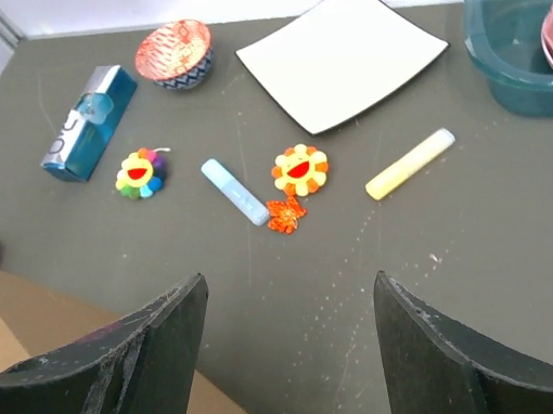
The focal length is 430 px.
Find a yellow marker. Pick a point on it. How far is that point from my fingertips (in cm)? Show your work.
Where the fingertips would meet: at (289, 283), depth ≈ 14.9 cm
Yellow marker: at (400, 170), depth ≈ 48.0 cm
Ahead = object depth - fingertip depth = 48.0 - 14.9 = 33.1 cm
Right of the fingertips ≈ 11.7 cm
Down from the fingertips ≈ -8.2 cm
Distance = √(ahead² + right² + down²) = √(33.1² + 11.7² + (-8.2)²) = 36.1 cm
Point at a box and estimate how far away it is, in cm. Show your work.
Pixel: (89, 127)
Opposite edges: (60, 179), (122, 67)
Apparent size = √((122 - 60)² + (179 - 67)²) = 128 px
Real size ≈ 19.4 cm
Depth = focal length · real size / apparent size = 430 · 19.4 / 128 = 65.2 cm
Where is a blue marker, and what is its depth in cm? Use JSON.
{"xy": [215, 172], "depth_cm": 53.4}
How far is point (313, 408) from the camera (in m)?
0.401
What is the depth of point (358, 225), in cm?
47.5
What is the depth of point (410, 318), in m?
0.105
